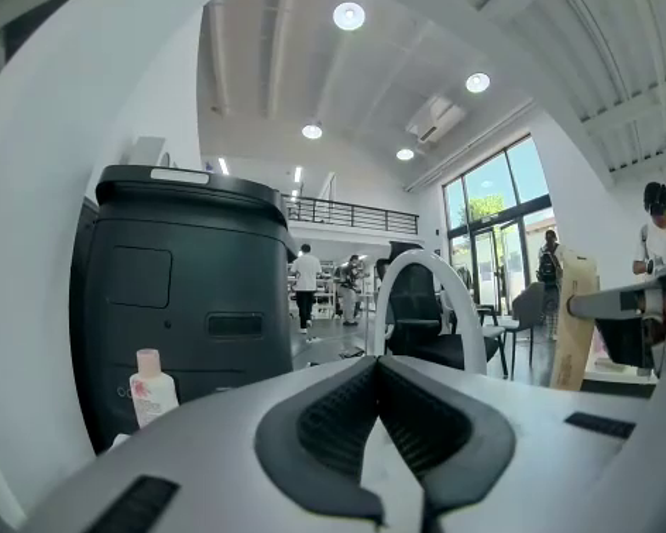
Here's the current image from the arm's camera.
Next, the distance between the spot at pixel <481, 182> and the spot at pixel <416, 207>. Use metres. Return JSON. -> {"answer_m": 2.35}
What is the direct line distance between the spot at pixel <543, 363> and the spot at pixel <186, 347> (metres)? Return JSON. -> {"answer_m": 2.78}
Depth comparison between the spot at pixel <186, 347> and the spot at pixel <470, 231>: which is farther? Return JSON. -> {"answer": "spot at pixel <470, 231>"}
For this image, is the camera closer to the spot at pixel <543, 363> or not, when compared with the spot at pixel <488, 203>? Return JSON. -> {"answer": true}
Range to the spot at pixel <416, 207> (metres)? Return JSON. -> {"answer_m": 6.54}
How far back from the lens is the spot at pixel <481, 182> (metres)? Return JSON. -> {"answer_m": 4.47}
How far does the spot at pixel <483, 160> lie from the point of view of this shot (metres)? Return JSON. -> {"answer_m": 4.13}
